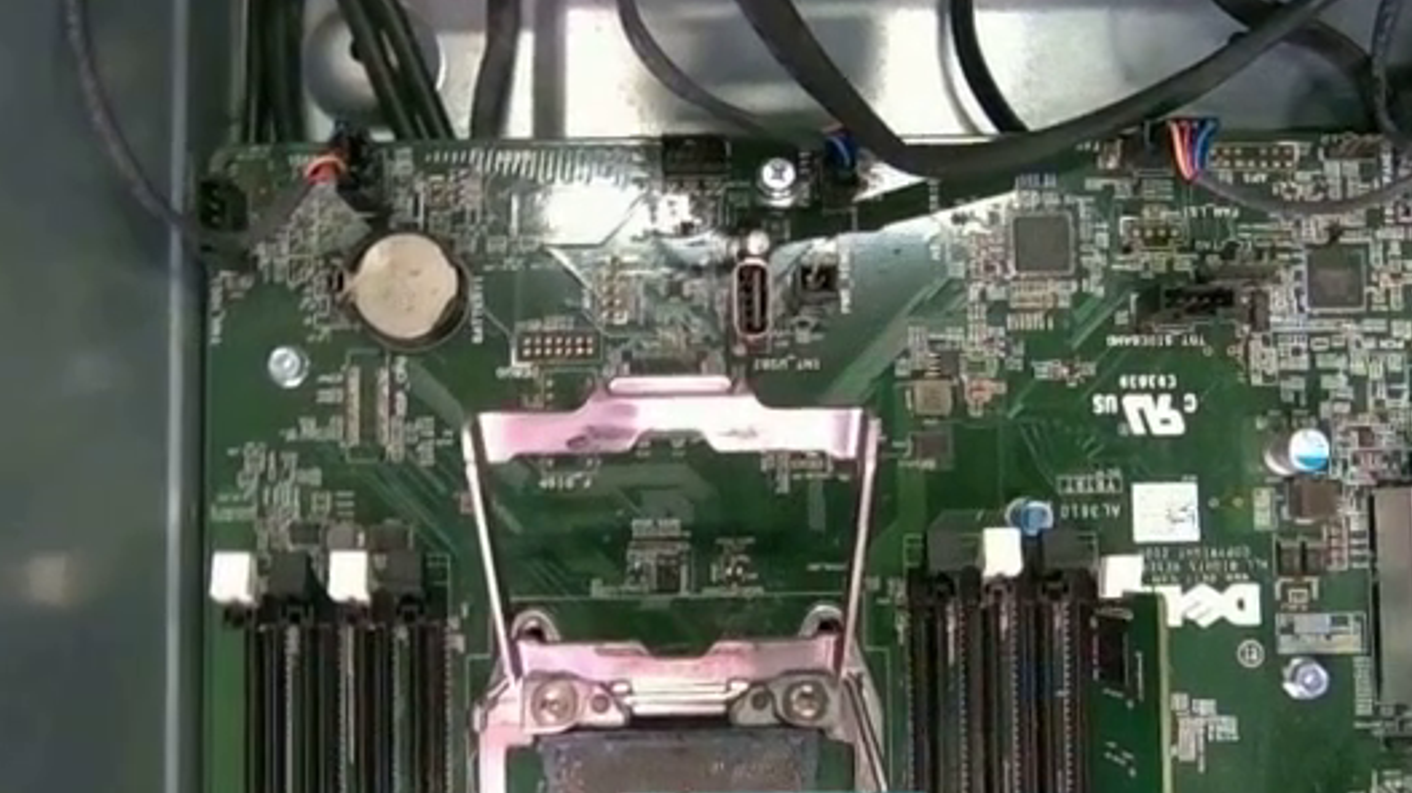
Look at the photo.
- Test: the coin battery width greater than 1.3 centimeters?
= Yep.
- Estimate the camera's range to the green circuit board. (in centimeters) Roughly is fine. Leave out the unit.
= 21
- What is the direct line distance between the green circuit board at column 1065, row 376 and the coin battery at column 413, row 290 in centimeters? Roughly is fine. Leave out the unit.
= 13
